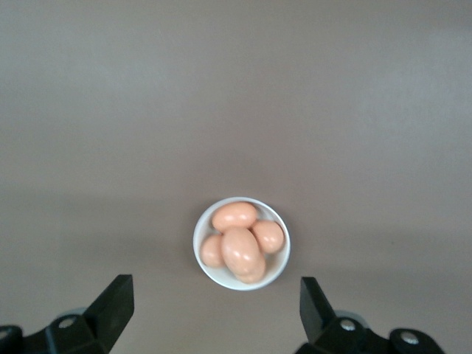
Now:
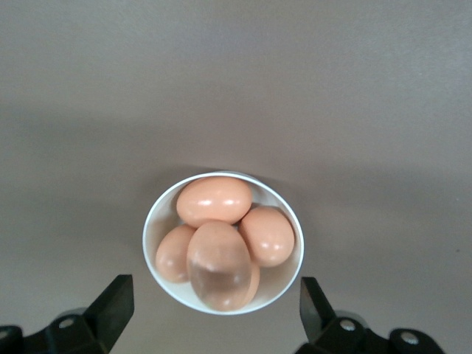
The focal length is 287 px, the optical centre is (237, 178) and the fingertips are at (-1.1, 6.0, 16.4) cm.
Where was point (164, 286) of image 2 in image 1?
[206, 272]
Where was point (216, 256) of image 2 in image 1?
[239, 244]
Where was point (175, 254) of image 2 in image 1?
[213, 250]
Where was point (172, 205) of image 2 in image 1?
[209, 221]
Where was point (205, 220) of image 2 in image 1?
[230, 227]
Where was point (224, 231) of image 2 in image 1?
[242, 232]
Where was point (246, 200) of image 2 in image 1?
[253, 215]
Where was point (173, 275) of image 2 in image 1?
[213, 262]
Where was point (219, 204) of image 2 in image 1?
[237, 218]
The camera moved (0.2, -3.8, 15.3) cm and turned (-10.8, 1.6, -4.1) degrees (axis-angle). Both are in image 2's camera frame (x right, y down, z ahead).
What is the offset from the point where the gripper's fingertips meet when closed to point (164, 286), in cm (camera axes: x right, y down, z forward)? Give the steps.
In image 1: (206, 272)
Lens distortion: small
Without the rotation = (206, 272) rotated by (10.8, -1.6, 4.1) degrees = (195, 213)
Disparity in y = 213 - 286 = -73 px
Pixels from centre = 213 - 178 = 35 px
Depth = (focal length * move down - pixels from centre * move ahead) / disparity = (287 * (-3.8) - 35 * 15.3) / (-73) = (-1090.6 - 535.5) / (-73) = -1626.1 / (-73) = 22.3 cm
Right of the camera ≈ -5.8 cm
Down from the camera ≈ 8.5 cm
From the fingertips = (right, down, depth) - fingertips = (-5.8, 8.5, 22.3) - (-1.1, 6.0, 16.4) = (-4.7, 2.5, 5.9) cm
Between the fingers? no
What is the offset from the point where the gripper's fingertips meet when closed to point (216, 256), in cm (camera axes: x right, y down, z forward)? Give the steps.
In image 1: (239, 244)
Lens distortion: small
Without the rotation = (239, 244) rotated by (10.8, -1.6, 4.1) degrees = (228, 189)
Disparity in y = 189 - 256 = -67 px
Pixels from centre = 189 - 178 = 11 px
Depth = (focal length * move down - pixels from centre * move ahead) / disparity = (287 * (-3.8) - 11 * 15.3) / (-67) = (-1090.6 - 168.3) / (-67) = -1258.9 / (-67) = 18.8 cm
Right of the camera = (x - centre x) * depth / focal length = (216 - 237) * 18.8 / 287 = -1.4 cm
Down from the camera = (y - centre y) * depth / focal length = (256 - 178) * 18.8 / 287 = 5.1 cm
From the fingertips = (right, down, depth) - fingertips = (-1.4, 5.1, 18.8) - (-1.1, 6.0, 16.4) = (-0.3, -0.9, 2.4) cm
Between the fingers? no
